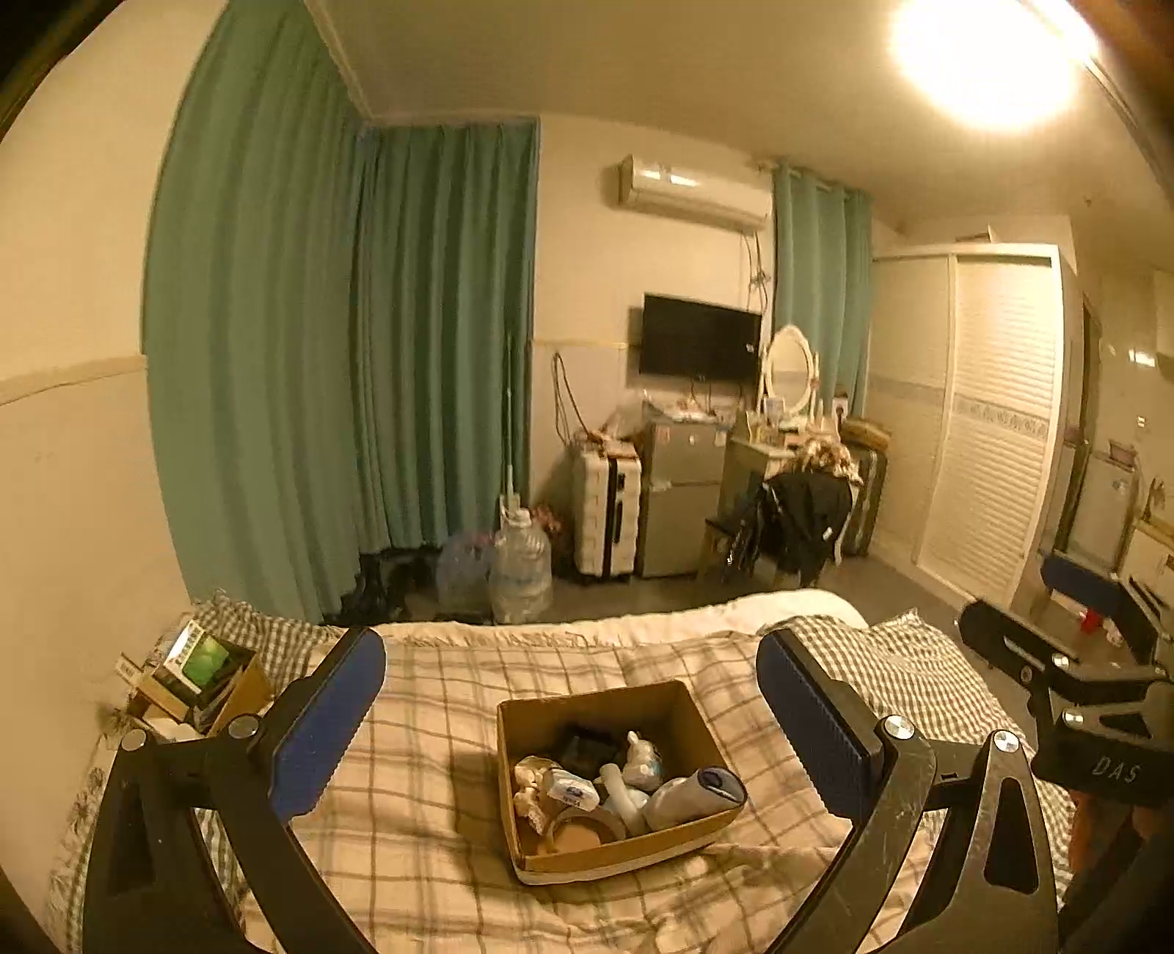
To centre the plaid bed cover @ column 405, row 836 in the frame, would a left or right pan of the camera help? -> left
Drag the plaid bed cover @ column 405, row 836 horizontally toward the nearest side edge of the frame. Which of its sides is at the back, left or right? -> right
